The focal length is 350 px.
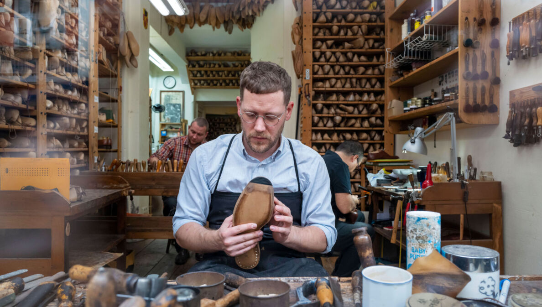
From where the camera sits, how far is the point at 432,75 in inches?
152

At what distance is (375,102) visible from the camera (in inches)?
200

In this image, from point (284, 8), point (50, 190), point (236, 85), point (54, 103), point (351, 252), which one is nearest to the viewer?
point (50, 190)

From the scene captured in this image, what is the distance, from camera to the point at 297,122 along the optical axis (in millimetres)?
5926

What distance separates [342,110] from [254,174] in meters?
3.90

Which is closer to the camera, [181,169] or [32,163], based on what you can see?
[32,163]

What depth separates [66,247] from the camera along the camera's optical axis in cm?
197

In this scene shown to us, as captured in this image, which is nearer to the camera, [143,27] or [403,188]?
[403,188]

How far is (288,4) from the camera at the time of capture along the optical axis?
614cm

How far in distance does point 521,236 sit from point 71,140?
437 centimetres

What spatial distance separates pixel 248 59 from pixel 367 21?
4589mm

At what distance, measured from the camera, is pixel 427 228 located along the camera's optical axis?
948 millimetres

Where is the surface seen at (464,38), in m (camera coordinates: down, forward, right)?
(-0.94, 2.81, 1.57)

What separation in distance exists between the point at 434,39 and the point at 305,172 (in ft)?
8.66

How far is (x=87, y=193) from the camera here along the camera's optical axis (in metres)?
2.61

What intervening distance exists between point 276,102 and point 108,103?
4.62 metres

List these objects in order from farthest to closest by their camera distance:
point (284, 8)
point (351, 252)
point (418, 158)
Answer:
point (284, 8)
point (418, 158)
point (351, 252)

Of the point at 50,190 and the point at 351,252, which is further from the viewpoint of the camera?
the point at 351,252

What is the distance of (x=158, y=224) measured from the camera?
3.47 m

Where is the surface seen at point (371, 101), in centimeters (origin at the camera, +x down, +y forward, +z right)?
(-76, 506, 147)

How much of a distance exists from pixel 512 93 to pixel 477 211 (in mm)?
923

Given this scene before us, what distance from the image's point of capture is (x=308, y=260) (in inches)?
55.1

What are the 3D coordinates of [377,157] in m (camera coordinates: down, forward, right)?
(0.05, 4.46, 1.37)
